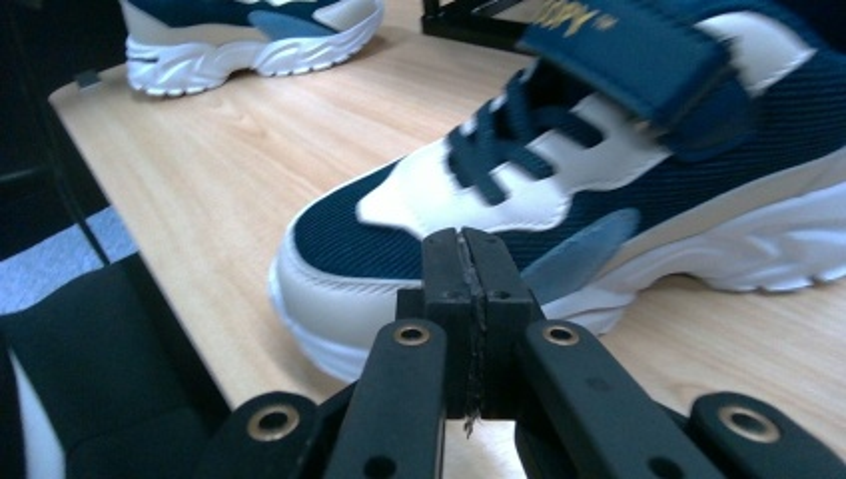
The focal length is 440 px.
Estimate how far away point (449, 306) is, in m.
0.07
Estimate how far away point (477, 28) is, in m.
0.35
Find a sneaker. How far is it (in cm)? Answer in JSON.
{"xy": [198, 40], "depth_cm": 34.3}
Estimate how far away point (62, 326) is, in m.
0.28
